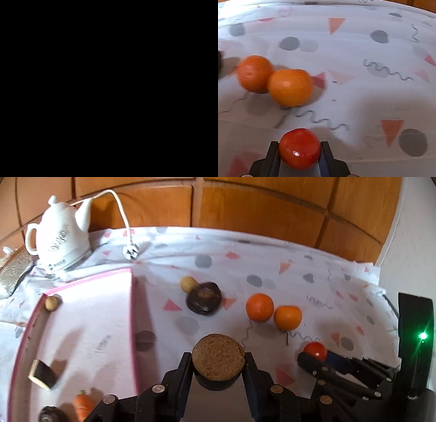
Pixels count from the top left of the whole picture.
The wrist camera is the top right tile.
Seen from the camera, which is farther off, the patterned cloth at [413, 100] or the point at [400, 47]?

point at [400, 47]

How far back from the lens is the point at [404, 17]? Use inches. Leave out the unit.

13.1

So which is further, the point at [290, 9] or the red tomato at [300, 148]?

point at [290, 9]

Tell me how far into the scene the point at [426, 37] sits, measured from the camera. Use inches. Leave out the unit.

9.8

